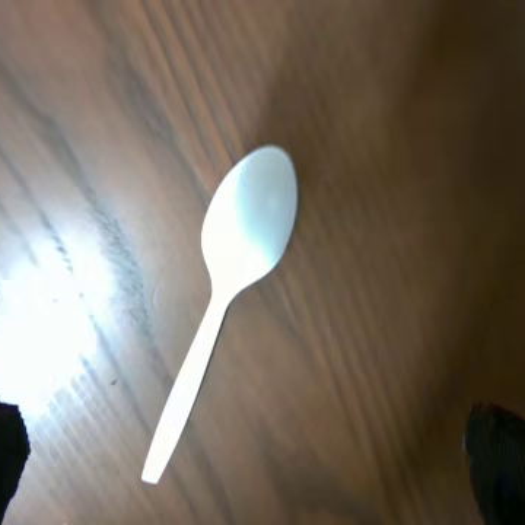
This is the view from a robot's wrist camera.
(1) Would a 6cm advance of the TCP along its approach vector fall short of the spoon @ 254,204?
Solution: Yes
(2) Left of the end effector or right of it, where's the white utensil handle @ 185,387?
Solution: left
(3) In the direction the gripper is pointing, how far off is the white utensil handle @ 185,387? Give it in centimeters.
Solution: 10.8
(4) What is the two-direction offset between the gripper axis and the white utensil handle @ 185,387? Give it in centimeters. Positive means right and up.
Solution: -2.5, -8.1
